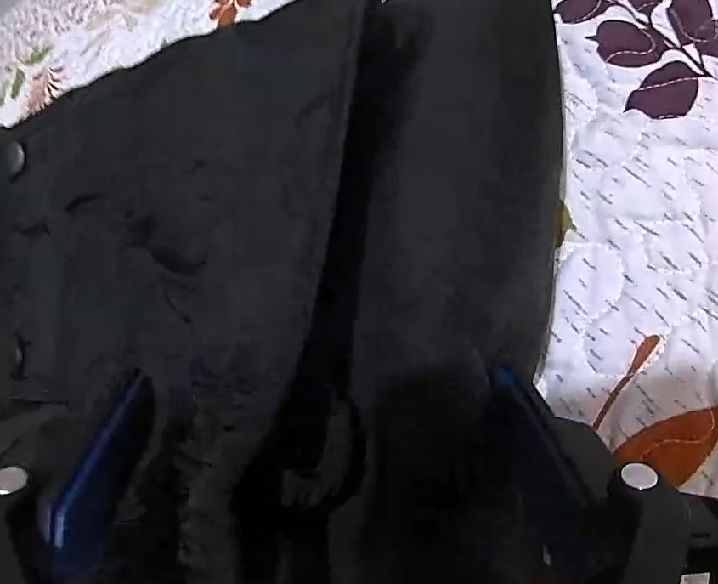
> Kindly provide the distance between point (492, 264) and point (562, 41). Give it in inches. Digits only.
4.0
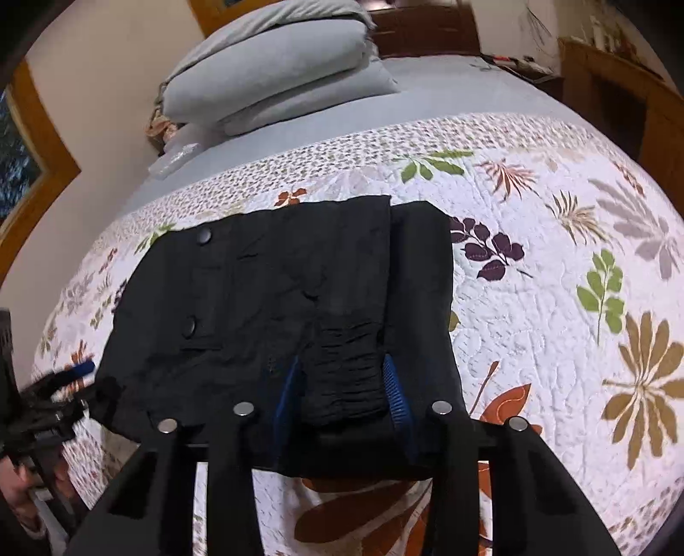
> Kindly provide the distance between point (551, 256) and point (394, 231). Give it in inches. Digits only.
6.3
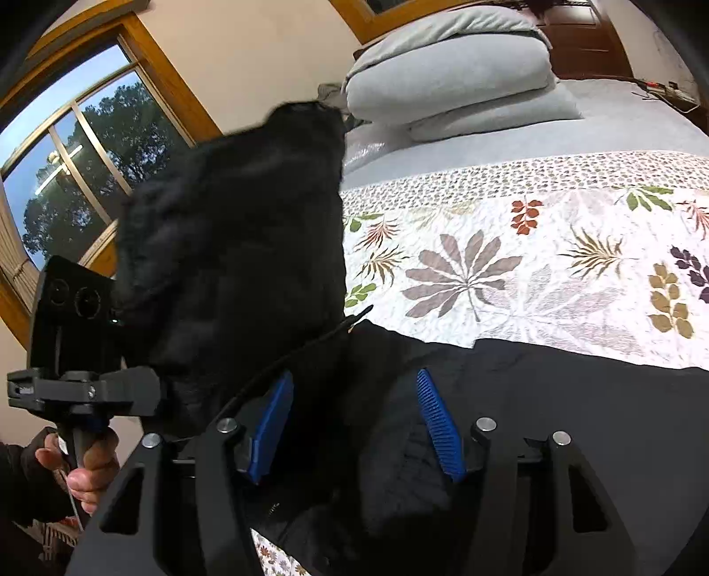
> Kindly provide the distance between point (408, 96) and point (236, 364). Give it in inches. Digits only.
35.2
